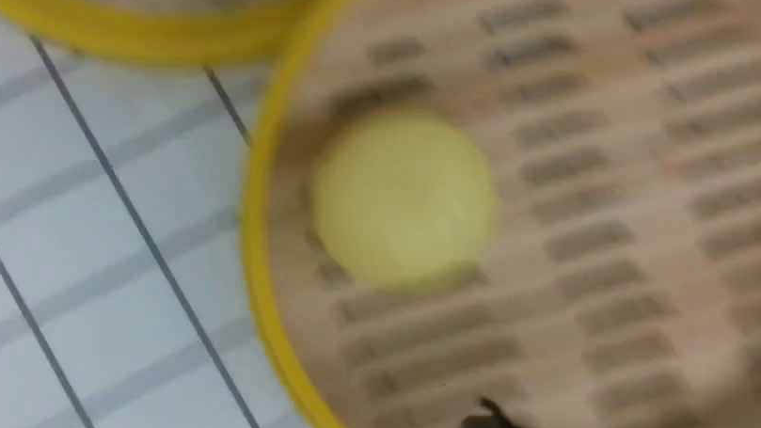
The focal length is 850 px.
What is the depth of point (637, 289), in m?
0.270
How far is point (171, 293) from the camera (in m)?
0.292
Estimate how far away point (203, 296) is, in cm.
29.3
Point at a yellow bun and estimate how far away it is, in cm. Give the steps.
Pixel: (403, 190)
Opposite edges: (396, 111), (411, 282)
Apparent size = √((411 - 396)² + (282 - 111)²) = 172 px
True size ≈ 5.2 cm
Distance = focal length · true size / apparent size = 850 · 5.2 / 172 = 25.7 cm
